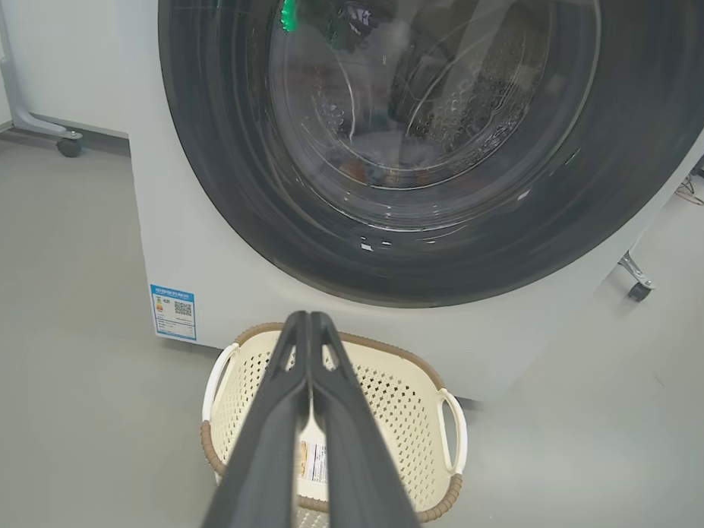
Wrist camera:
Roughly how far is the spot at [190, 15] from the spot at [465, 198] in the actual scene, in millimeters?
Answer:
288 millimeters
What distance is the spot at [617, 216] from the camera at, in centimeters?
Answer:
36.1 centimeters
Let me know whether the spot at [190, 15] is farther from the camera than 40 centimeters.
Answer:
No
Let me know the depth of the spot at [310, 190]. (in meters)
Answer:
0.361 meters
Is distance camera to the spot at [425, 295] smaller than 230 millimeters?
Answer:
No
